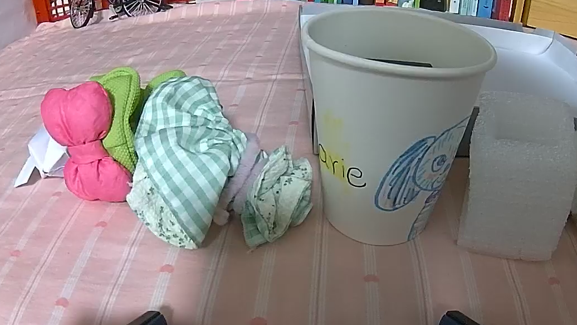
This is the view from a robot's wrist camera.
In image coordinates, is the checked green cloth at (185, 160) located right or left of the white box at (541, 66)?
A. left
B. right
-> A.
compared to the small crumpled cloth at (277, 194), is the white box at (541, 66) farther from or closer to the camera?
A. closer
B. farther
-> B.
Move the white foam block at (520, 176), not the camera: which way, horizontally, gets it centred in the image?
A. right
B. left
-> B.
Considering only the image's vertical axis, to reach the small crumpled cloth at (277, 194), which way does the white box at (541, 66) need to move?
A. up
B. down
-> B.
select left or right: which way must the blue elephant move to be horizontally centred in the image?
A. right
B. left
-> B.
